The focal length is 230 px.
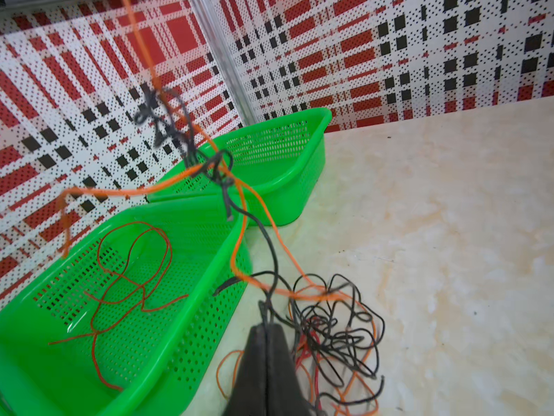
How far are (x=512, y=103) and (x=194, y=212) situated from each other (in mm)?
556

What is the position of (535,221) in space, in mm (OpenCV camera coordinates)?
(262, 12, 251)

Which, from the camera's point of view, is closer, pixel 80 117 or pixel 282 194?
pixel 282 194

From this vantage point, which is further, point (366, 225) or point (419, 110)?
point (419, 110)

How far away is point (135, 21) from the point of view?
0.508m

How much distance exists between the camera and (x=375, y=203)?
35.5 cm

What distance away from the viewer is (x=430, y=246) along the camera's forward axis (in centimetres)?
27.1

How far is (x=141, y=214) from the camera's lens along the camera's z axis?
0.438m

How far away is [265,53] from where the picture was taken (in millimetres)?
636

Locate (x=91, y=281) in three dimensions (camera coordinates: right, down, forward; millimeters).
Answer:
(-346, 127, 418)

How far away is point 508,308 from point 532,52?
0.465 m

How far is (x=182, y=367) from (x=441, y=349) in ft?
0.732

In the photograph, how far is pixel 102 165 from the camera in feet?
1.595

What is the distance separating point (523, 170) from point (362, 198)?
0.188m

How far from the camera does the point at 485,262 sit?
0.237 metres

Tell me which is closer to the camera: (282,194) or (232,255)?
(232,255)

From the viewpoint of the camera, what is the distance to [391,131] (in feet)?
1.629
